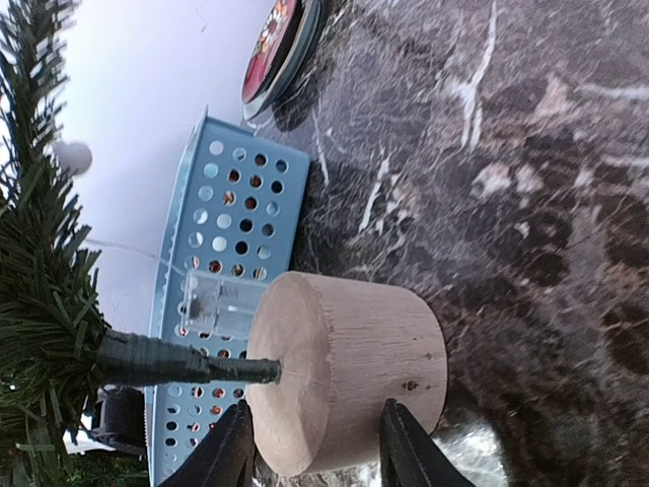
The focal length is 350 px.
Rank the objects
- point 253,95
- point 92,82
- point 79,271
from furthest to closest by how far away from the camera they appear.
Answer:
1. point 92,82
2. point 253,95
3. point 79,271

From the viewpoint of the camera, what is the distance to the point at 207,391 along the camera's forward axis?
0.22m

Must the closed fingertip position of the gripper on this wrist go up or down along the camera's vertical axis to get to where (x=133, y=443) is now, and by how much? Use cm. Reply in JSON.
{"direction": "down", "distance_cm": 20.0}

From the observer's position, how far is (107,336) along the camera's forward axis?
8.5cm

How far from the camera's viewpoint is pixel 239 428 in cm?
8.0

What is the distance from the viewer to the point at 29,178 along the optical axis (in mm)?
80

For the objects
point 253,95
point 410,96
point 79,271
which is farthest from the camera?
point 253,95

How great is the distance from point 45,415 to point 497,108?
17.1 cm

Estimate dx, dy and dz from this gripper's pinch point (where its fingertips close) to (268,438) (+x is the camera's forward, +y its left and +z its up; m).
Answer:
(0.018, 0.017, -0.018)

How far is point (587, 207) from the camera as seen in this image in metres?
0.08

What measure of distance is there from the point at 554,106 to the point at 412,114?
0.248 ft

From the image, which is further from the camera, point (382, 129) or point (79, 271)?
point (382, 129)

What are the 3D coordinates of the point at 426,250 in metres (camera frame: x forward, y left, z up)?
(0.133, -0.044, -0.002)

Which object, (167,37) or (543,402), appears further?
(167,37)

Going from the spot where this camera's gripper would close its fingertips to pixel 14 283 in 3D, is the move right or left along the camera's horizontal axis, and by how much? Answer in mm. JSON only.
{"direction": "left", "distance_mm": 79}

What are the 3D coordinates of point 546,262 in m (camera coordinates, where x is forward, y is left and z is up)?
(0.086, -0.067, -0.005)

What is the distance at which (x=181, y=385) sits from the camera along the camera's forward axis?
20.6 centimetres

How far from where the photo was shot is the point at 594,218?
0.241ft

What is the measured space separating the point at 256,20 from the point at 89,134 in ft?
1.20

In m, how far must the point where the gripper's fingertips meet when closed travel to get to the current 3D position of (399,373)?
0.03

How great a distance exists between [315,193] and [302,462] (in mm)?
173

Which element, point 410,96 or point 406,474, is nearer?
point 406,474

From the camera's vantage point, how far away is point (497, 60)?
10.9cm

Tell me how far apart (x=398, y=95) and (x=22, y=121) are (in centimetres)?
16.6

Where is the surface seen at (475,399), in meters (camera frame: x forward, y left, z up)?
(0.098, -0.052, -0.051)

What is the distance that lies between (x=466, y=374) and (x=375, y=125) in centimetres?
13.5

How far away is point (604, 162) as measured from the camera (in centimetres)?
7.1
